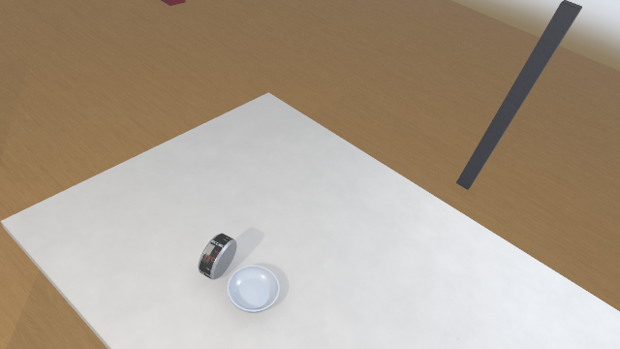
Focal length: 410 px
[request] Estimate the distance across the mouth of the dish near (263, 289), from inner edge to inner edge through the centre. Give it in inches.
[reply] 3.7 inches.
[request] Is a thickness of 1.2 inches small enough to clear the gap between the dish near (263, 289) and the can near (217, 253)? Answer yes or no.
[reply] No.
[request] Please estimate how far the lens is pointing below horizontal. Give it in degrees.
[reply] 42°.
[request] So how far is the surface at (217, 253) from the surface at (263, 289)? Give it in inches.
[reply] 4.8 inches.
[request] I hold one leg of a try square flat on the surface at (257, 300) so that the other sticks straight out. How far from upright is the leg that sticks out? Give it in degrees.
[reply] 0°.
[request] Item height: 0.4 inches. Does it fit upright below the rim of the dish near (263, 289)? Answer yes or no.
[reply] Yes.
